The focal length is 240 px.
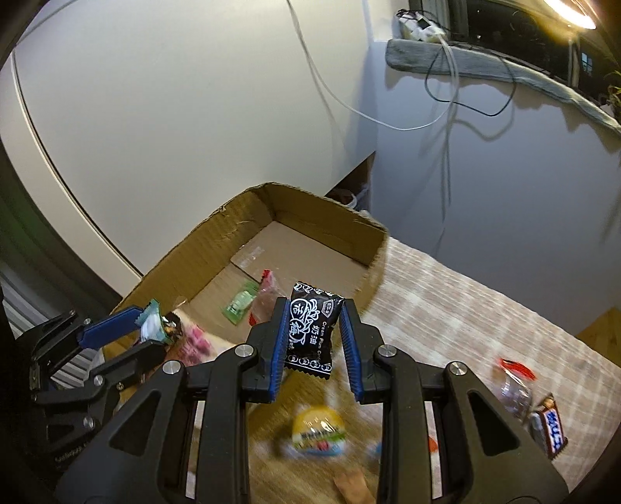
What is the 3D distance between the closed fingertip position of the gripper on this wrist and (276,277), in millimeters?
124

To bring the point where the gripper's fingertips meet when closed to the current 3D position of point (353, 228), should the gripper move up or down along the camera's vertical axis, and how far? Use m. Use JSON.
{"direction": "up", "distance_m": 0.052}

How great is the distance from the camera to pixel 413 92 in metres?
0.437

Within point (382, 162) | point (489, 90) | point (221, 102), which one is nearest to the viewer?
point (221, 102)

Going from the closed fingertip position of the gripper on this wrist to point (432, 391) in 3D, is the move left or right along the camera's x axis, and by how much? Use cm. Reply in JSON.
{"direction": "right", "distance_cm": 4.0}

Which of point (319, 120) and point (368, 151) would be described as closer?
point (319, 120)

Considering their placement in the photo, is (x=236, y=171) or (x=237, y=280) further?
(x=236, y=171)

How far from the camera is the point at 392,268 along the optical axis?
234mm

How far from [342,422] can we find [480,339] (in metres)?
0.142

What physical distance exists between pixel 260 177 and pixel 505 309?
0.385m

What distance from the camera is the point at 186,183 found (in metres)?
0.275

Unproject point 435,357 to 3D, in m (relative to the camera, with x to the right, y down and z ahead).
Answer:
(0.105, 0.096, 0.170)

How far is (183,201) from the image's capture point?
0.283 metres

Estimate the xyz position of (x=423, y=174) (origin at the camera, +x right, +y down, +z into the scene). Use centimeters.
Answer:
(30.2, -19.4, 57.9)

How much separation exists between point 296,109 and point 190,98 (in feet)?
0.629

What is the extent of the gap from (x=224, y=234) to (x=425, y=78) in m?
0.520

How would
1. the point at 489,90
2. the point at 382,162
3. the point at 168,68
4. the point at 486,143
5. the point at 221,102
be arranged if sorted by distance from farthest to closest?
1. the point at 382,162
2. the point at 486,143
3. the point at 489,90
4. the point at 221,102
5. the point at 168,68

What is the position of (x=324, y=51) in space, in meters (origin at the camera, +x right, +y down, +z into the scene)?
(0.022, -0.356, 0.332)

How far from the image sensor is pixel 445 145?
478mm

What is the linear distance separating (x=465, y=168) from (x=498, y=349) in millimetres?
475

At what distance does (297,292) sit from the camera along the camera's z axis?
0.123 m

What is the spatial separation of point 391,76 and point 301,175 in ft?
1.106

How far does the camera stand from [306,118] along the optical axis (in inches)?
15.27

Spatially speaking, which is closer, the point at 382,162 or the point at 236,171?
the point at 236,171

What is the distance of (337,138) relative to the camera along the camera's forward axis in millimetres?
480

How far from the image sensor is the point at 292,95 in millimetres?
338

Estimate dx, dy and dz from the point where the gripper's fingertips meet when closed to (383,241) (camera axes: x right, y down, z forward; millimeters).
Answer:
(57, -40, 62)
